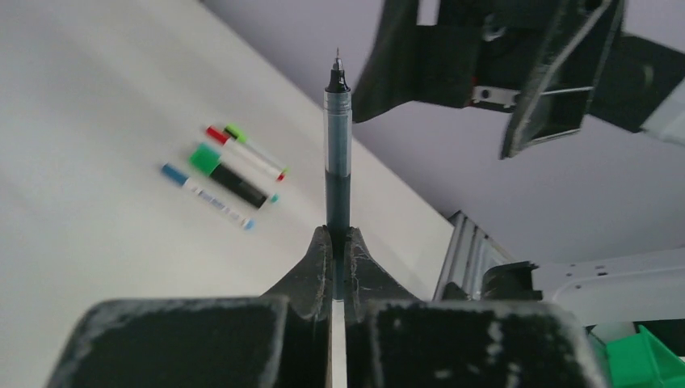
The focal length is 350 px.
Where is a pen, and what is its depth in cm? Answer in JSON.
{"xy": [189, 185], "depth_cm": 40.6}
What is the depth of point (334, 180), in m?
0.131
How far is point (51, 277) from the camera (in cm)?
28.4
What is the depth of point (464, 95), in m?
0.224
